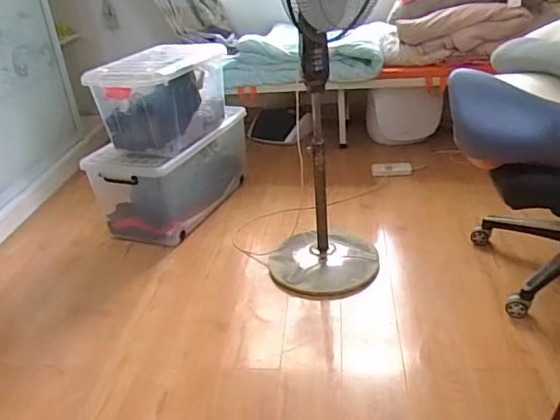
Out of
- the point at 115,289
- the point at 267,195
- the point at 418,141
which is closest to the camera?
the point at 115,289

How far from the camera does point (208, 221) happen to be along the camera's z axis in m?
2.08

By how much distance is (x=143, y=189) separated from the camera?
5.979 ft

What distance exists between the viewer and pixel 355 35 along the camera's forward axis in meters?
2.26

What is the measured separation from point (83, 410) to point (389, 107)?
1.83 m

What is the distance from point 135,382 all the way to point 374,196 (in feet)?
4.10

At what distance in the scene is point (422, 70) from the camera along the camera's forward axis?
7.670 ft

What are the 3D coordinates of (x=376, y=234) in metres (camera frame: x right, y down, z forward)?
(0.369, 0.094, 1.962)

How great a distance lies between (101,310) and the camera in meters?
1.69

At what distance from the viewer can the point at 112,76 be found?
1.61 metres

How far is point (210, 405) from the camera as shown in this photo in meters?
1.29

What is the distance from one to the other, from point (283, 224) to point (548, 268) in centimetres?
95.4

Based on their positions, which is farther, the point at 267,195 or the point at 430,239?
the point at 267,195

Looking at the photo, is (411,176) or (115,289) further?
(411,176)

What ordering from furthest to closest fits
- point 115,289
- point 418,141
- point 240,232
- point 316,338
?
point 418,141
point 240,232
point 115,289
point 316,338

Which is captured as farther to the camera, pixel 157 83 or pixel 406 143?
pixel 406 143

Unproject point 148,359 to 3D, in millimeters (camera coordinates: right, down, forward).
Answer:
(-370, 420, 1447)

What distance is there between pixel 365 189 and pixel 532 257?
2.388 feet

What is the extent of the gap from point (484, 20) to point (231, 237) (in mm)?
1397

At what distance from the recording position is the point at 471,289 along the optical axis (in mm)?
1615

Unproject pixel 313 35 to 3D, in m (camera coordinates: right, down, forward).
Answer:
(0.086, -0.446, 1.316)

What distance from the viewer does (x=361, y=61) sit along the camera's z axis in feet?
7.30

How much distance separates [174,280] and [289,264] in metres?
0.40
